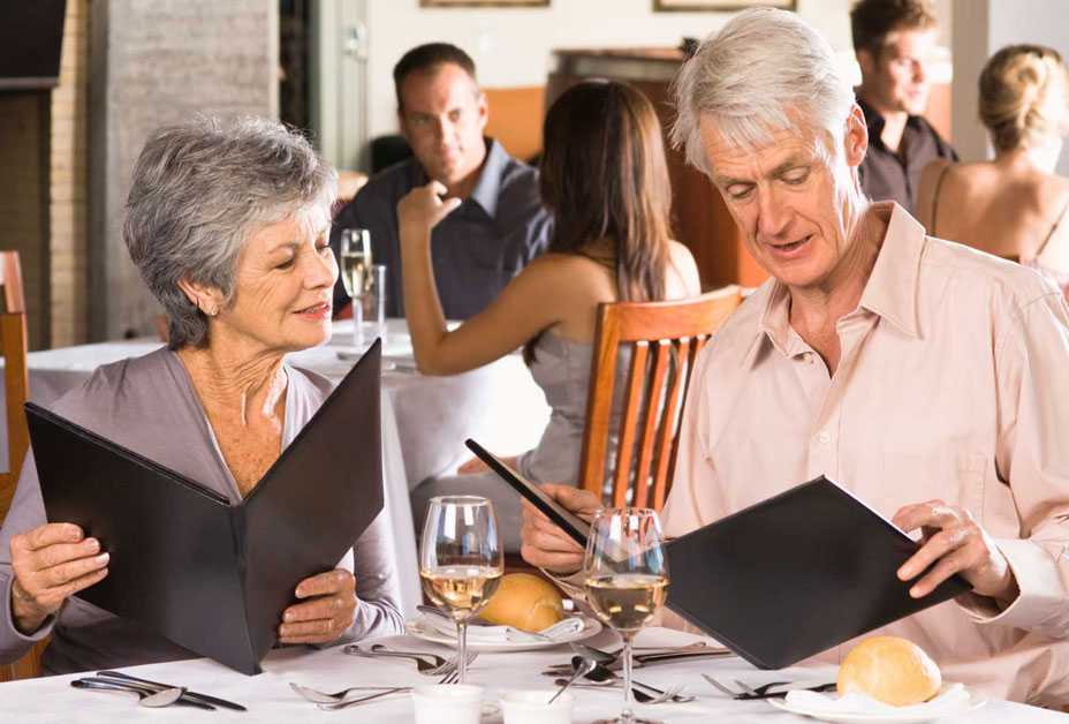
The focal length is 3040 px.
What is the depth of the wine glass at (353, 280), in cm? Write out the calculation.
Edges: (353, 228), (360, 348)
True size ≈ 23.2 cm
Size in pixels = sqrt((360 - 353)^2 + (348 - 228)^2) = 120 px
Distance = focal length * true size / size in pixels = 3040 * 23.2 / 120 = 587.7 cm
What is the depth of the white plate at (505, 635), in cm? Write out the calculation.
Edges: (407, 630), (599, 634)
True size ≈ 19.4 cm
Size in pixels = sqrt((599 - 407)^2 + (634 - 630)^2) = 192 px
Distance = focal length * true size / size in pixels = 3040 * 19.4 / 192 = 307.2 cm
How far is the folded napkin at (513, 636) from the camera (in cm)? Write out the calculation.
Edges: (409, 625), (599, 632)
True size ≈ 19.4 cm
Size in pixels = sqrt((599 - 409)^2 + (632 - 625)^2) = 190 px
Distance = focal length * true size / size in pixels = 3040 * 19.4 / 190 = 310.4 cm
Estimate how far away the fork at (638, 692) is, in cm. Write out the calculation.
Edges: (559, 679), (693, 700)
True size ≈ 12.8 cm
Size in pixels = sqrt((693 - 559)^2 + (700 - 679)^2) = 136 px
Distance = focal length * true size / size in pixels = 3040 * 12.8 / 136 = 286.1 cm
